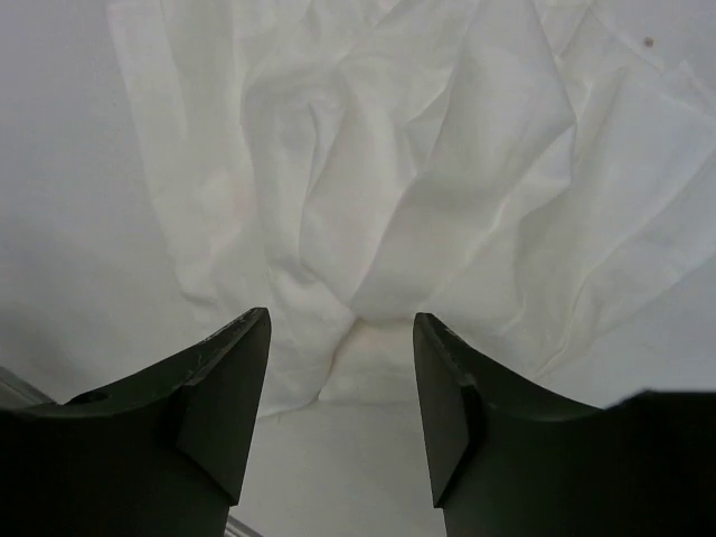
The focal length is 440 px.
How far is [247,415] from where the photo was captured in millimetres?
125

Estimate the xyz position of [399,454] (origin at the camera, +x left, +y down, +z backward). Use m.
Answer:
(-0.033, 0.144, -0.350)

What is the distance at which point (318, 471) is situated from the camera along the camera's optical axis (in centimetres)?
36.9

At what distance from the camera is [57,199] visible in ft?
1.421

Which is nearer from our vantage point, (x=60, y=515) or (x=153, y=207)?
(x=60, y=515)

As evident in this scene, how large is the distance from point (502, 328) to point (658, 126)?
173mm

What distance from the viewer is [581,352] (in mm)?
311

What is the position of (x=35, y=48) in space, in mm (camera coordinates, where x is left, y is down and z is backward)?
(323, -227, -434)

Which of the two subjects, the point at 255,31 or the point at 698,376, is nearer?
the point at 698,376

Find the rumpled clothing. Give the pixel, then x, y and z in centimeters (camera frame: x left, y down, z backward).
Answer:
(380, 168), at (-1.7, -8.3, -34.0)

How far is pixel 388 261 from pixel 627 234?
0.167 metres

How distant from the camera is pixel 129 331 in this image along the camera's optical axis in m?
0.415

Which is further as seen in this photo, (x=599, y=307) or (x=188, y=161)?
(x=188, y=161)

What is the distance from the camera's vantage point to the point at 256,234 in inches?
14.59

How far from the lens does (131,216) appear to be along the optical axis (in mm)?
410

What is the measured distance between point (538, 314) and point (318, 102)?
23.7 centimetres

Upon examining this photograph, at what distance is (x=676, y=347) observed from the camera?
29.6 centimetres

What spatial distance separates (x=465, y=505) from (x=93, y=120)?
47.5 cm
